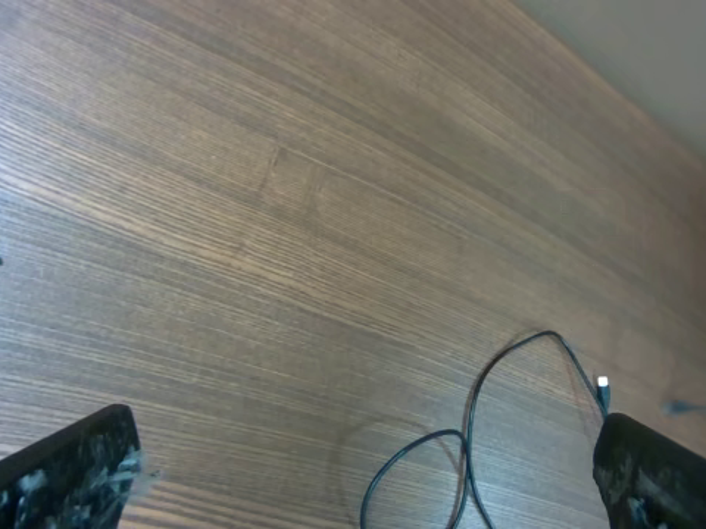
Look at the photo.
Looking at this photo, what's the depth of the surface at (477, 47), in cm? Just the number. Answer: 45.9
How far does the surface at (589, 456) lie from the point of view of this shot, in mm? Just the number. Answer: 422
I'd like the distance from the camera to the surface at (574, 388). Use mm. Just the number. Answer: 430
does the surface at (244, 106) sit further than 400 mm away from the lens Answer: Nope
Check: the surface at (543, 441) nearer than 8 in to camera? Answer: Nope
